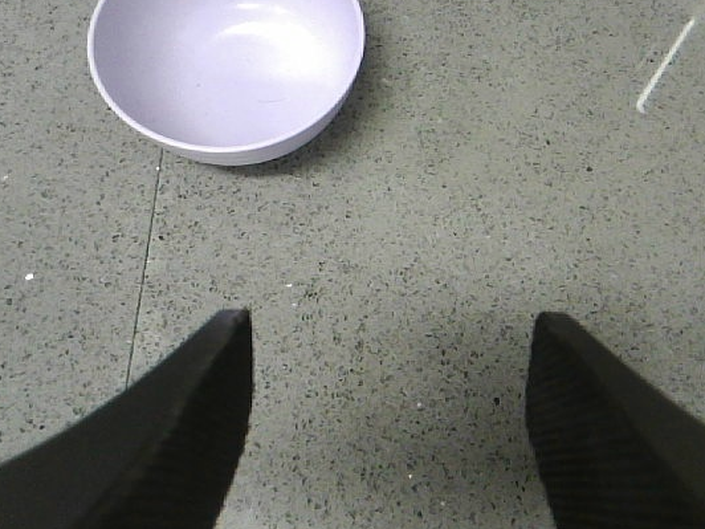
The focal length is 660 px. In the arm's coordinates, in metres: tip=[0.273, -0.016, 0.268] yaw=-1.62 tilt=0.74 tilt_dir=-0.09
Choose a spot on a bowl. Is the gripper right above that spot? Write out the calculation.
Bowl: pixel (227, 36)
Where the gripper would land: (365, 415)
Error right in the image ≈ -0.084 m
Error up in the image ≈ 0.202 m
Image right, in the arm's axes = (cos(yaw), sin(yaw)) = (cos(-1.62), sin(-1.62)) = (-0.049, -0.999)
Image up, in the arm's axes = (-sin(yaw), cos(yaw)) = (0.999, -0.049)
Move = error right × image right + error up × image up = -0.084 × (-0.049, -0.999) + 0.202 × (0.999, -0.049) = (0.206, 0.074) m
New position = tip + move = (0.273, -0.016) + (0.206, 0.074) = (0.479, 0.058) m
Length of the move = √(0.206² + 0.074²) = 0.219 m
Lined up (within 0.02 m)? 0.219 ≥ 0.02, so no
